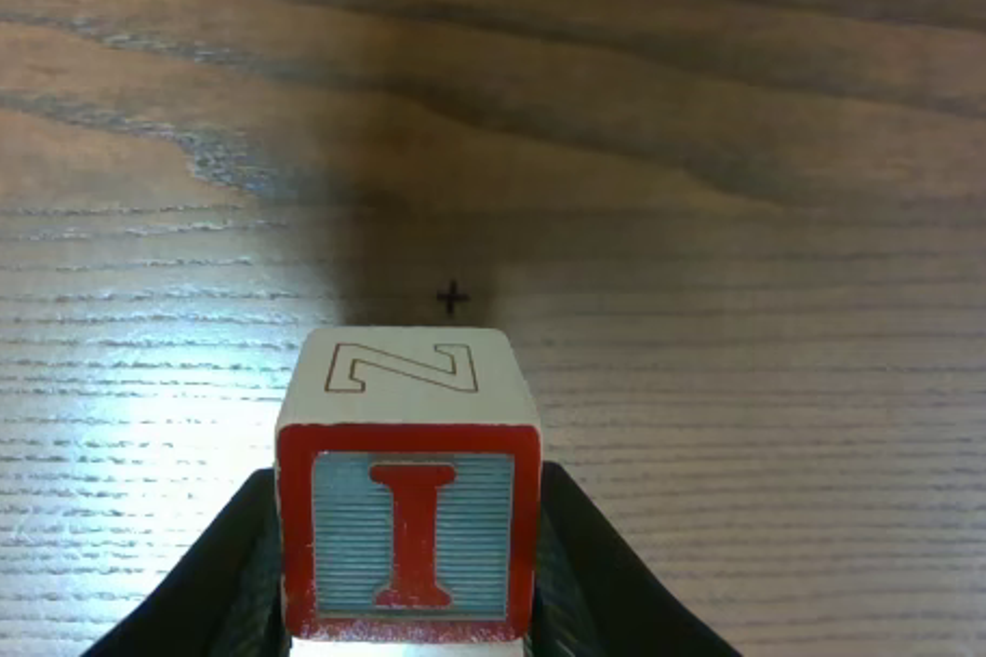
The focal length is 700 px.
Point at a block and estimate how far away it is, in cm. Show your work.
Position in the image: (409, 428)
Opposite edges: (277, 486), (539, 486)
Apparent span = 539 − 277 = 262 px
True span ≈ 2.9 cm
Distance from the camera = focal length × true span ÷ apparent span = 700 × 2.9 ÷ 262 = 7.7 cm
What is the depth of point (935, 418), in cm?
14.0
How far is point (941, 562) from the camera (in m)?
0.15
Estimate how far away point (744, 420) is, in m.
0.14
